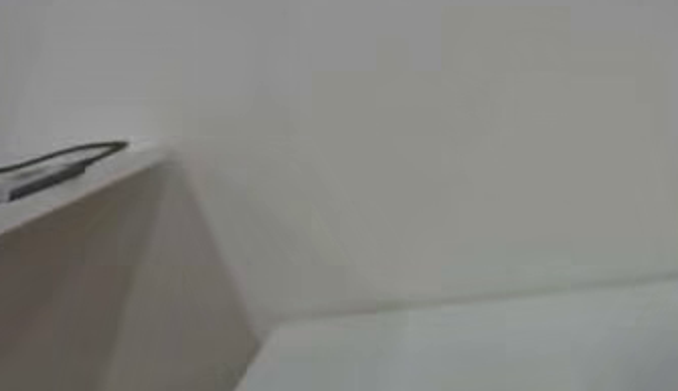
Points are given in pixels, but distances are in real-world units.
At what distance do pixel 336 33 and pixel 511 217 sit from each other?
0.245 m

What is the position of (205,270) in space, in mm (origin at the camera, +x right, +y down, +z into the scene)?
(-140, 81, 738)

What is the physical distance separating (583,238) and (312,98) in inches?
11.97

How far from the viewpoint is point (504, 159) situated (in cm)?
64.6

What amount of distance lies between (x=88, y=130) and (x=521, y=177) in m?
0.437

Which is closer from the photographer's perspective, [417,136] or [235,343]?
[417,136]

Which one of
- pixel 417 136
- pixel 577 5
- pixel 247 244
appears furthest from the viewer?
pixel 247 244

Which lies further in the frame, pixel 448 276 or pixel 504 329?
pixel 448 276

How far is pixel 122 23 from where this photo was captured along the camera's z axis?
26.99 inches

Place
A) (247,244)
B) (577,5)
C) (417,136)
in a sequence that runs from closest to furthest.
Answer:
(577,5) → (417,136) → (247,244)

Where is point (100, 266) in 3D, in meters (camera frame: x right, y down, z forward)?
(-0.253, 0.078, 0.759)

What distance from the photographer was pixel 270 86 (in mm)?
673

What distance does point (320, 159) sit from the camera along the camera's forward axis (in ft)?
2.239

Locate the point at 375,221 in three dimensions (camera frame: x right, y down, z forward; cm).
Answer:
(3.9, 2.8, 68.9)

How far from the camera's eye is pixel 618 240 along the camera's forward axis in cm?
64.2

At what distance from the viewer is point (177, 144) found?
2.322 feet

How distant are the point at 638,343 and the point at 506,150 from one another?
0.223m

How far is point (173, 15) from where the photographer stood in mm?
674

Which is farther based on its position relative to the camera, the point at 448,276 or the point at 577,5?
the point at 448,276

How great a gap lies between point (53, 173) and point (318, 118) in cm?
24.4

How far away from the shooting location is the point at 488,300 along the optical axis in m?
0.674

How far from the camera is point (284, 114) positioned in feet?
2.224

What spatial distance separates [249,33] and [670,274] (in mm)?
481
